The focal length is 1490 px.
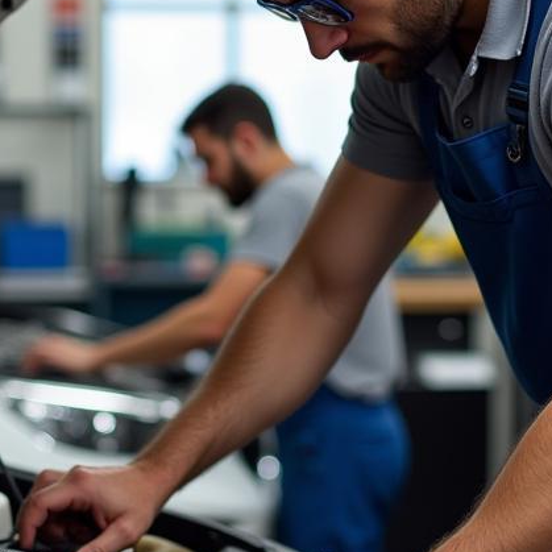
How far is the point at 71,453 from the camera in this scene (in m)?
3.18

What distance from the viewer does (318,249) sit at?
6.01 ft

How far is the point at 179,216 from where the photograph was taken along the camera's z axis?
332 inches

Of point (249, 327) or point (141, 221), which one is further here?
point (141, 221)

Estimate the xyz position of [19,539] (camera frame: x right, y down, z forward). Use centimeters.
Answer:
(-29, 30, 167)

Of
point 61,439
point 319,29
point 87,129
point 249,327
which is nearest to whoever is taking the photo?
point 319,29

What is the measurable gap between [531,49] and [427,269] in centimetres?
442

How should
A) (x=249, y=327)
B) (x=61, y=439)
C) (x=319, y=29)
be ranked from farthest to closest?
(x=61, y=439)
(x=249, y=327)
(x=319, y=29)

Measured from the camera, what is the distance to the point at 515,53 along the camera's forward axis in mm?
1469

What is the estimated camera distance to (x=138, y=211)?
27.4 feet

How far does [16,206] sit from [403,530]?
3321 mm

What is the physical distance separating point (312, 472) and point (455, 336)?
2279 mm

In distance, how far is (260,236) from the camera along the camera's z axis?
349cm

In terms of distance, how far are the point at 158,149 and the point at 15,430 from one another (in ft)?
18.0

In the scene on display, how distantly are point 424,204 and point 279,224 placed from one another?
163cm

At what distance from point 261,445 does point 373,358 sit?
764 mm

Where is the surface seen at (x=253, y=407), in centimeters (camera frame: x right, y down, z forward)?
(-3, 16, 181)

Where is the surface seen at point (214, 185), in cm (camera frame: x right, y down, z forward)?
(-16, -23, 376)

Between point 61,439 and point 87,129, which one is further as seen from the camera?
point 87,129

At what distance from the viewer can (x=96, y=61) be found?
328 inches

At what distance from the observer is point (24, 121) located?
833 centimetres

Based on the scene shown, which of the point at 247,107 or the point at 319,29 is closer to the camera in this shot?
the point at 319,29

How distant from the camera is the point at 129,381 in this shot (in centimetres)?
379
